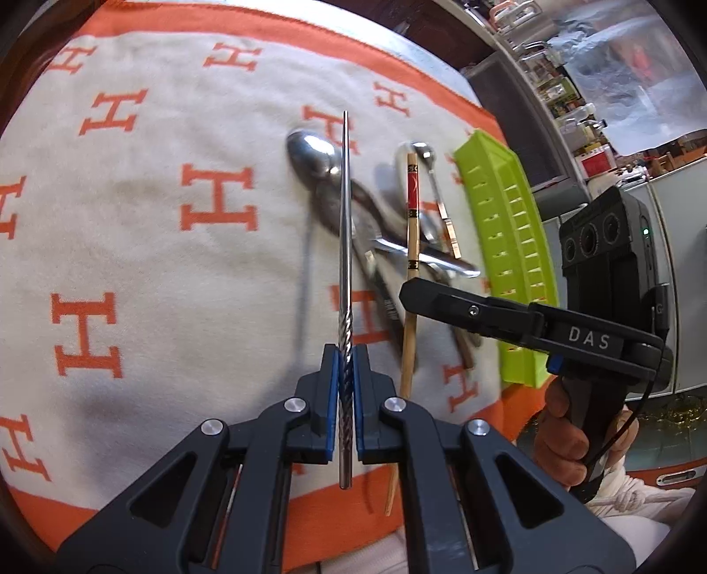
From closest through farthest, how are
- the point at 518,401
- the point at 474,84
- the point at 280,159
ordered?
the point at 280,159 → the point at 518,401 → the point at 474,84

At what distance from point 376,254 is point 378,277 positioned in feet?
0.056

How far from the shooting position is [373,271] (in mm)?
179

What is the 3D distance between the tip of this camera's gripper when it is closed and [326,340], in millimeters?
28

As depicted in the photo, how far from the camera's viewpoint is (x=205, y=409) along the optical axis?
11.2 cm

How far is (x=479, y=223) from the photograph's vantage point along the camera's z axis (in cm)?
26.7

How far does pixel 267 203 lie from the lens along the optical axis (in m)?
0.154

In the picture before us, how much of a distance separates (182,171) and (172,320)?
0.086 metres

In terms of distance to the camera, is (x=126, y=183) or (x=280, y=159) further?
(x=280, y=159)

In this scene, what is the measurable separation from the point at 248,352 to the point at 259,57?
0.239 metres

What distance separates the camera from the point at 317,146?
0.172 m

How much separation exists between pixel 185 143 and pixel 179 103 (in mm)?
39

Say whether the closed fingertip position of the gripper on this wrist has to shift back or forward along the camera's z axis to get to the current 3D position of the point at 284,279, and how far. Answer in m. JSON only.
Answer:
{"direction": "forward", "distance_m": 0.020}

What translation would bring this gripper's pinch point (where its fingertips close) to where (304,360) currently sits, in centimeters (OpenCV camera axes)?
(-2.3, 1.2, 1.6)

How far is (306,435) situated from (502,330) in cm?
8.5

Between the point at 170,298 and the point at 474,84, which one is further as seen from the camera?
the point at 474,84

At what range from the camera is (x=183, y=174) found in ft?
0.425

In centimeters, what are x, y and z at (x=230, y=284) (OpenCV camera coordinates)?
(-6.1, 0.4, 13.4)

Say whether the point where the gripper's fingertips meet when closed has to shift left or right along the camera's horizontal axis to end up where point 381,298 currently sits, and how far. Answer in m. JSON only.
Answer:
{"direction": "right", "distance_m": 0.023}

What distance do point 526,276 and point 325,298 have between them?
0.198 metres

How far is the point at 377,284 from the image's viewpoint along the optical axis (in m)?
0.178

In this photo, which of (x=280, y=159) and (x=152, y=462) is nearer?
(x=152, y=462)

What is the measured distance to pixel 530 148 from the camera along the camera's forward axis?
0.620 m

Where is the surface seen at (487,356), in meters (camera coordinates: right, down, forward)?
(0.138, 0.077, 0.233)

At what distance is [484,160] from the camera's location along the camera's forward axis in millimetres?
247

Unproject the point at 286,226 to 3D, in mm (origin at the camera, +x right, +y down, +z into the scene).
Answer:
(-35, -30, 158)

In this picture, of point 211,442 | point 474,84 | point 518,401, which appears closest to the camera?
point 211,442
